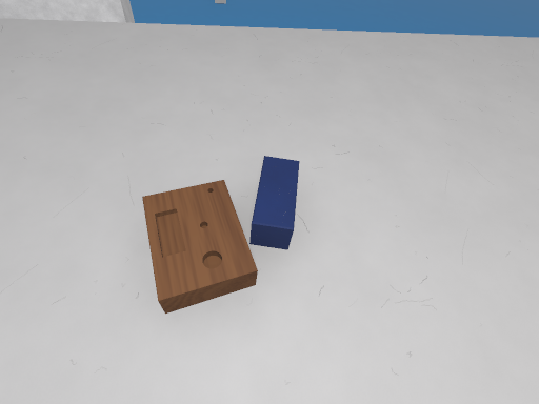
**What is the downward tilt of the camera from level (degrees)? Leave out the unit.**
52

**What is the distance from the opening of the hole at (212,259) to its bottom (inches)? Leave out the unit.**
0.3

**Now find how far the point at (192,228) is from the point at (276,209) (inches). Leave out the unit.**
2.6

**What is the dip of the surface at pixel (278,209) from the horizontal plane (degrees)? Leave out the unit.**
0

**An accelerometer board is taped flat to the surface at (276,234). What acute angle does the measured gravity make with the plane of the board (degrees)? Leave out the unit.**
0

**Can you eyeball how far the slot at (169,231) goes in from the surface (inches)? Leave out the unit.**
0.2

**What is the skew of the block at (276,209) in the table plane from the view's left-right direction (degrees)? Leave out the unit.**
83

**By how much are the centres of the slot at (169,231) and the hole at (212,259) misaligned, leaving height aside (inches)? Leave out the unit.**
1.6

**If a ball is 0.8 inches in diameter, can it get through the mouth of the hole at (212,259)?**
no

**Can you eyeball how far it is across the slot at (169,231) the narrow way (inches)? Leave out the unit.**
0.7

